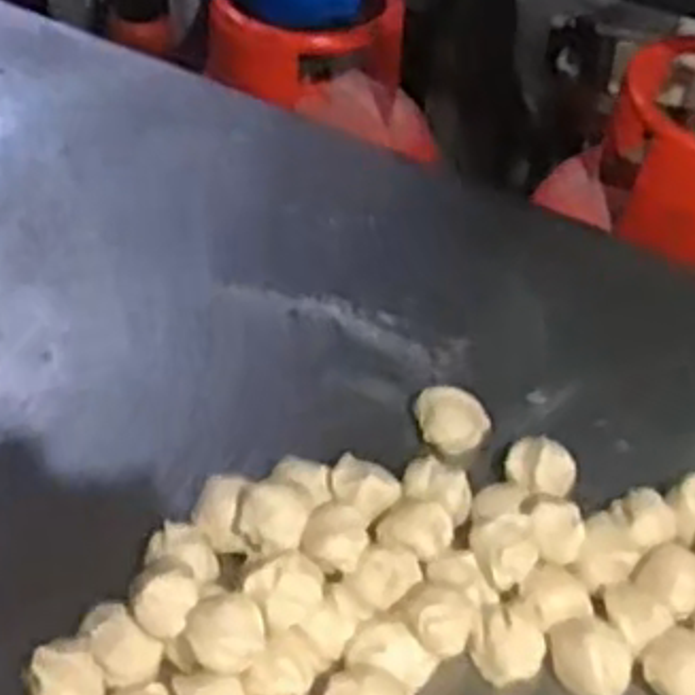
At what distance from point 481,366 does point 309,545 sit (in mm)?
207

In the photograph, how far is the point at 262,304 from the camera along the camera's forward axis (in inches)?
36.41

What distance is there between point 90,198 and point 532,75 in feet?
2.299

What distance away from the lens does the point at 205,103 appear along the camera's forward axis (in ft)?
3.648

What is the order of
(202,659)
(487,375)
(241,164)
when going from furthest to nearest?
(241,164) → (487,375) → (202,659)

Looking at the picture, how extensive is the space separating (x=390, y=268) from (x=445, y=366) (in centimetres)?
10.9

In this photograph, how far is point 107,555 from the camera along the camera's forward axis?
30.92 inches

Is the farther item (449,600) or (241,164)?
(241,164)

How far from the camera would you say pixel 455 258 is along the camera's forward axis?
3.250 ft

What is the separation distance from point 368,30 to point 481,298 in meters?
0.410

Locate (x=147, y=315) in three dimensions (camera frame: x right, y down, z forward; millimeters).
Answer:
(-145, -24, 917)

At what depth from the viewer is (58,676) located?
697 mm

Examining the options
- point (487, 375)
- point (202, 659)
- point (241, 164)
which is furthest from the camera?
point (241, 164)

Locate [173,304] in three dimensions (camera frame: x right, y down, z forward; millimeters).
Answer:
(-128, -32, 929)

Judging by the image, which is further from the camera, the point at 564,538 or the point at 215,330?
the point at 215,330

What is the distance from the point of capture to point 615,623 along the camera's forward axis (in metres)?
0.744

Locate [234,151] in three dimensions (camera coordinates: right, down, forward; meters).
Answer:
(-0.097, -0.168, 1.071)

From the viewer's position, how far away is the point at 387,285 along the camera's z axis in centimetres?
95.6

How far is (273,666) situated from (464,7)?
43.99 inches

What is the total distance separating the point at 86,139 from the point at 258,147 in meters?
0.146

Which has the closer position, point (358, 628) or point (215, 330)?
point (358, 628)

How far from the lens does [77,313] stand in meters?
0.920

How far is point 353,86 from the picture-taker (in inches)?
52.49
